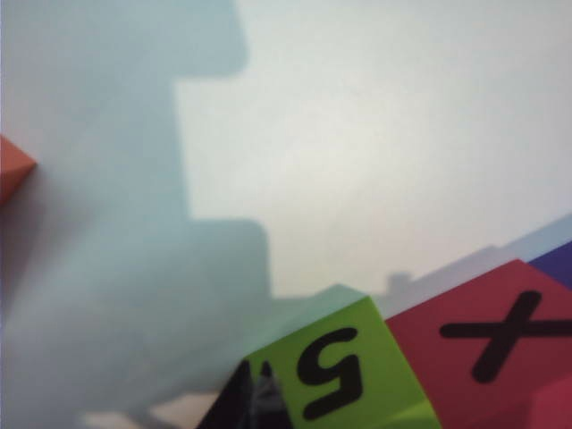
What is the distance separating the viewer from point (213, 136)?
11.8 centimetres

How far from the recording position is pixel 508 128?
0.411ft

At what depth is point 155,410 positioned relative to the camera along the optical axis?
0.143 meters

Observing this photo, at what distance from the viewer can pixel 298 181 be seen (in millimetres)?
124

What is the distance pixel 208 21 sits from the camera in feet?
0.360

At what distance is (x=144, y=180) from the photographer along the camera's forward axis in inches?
4.74

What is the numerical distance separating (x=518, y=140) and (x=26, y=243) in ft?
0.504

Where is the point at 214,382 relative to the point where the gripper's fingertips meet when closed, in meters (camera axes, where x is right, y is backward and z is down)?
(-0.019, -0.047, 0.020)

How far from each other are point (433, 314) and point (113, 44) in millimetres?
124

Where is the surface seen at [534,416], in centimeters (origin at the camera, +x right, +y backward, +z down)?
(5.6, -9.4, 4.7)

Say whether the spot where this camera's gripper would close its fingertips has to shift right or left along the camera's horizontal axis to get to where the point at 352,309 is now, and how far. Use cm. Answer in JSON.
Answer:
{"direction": "right", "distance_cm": 2.9}

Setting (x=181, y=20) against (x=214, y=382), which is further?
(x=214, y=382)

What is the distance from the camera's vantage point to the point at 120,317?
13.2cm

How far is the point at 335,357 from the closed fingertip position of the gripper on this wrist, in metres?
0.032

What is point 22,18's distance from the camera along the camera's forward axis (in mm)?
106

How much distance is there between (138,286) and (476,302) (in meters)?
0.107

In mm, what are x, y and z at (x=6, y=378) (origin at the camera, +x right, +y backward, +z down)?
(-96, -135, 54)

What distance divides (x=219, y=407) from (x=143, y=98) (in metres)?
0.083

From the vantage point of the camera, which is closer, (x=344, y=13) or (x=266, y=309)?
(x=344, y=13)

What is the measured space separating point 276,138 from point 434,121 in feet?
0.157

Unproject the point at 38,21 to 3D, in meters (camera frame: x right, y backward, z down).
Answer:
(-0.067, -0.106, -0.051)

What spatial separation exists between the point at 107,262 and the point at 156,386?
0.157 ft

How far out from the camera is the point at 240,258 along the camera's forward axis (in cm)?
13.0

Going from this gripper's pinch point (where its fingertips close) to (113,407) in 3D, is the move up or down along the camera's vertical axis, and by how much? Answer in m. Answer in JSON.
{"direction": "down", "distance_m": 0.029}
